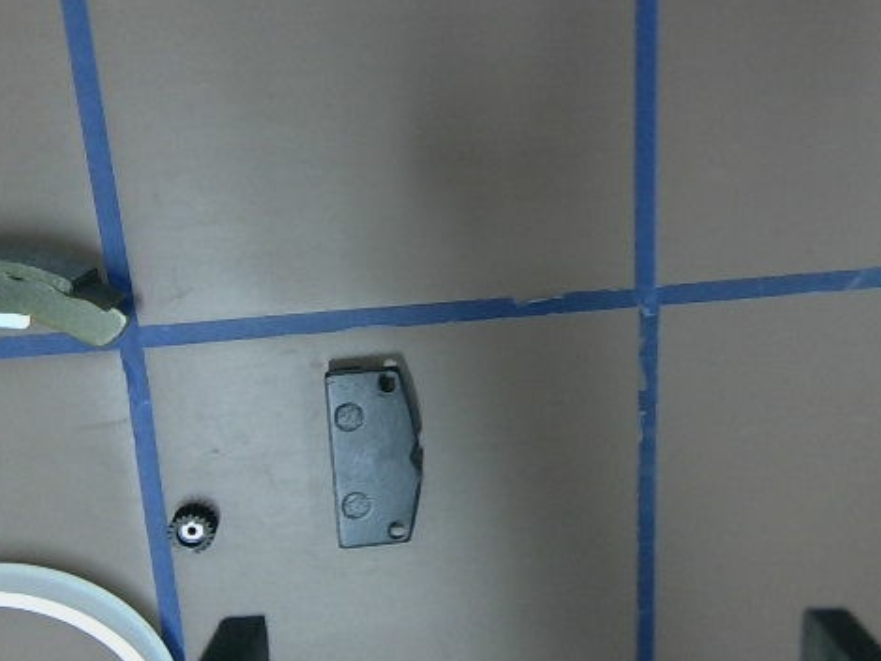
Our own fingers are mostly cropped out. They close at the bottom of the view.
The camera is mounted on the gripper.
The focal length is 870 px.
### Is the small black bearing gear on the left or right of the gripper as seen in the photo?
left

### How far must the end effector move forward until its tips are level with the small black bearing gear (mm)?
approximately 256 millimeters

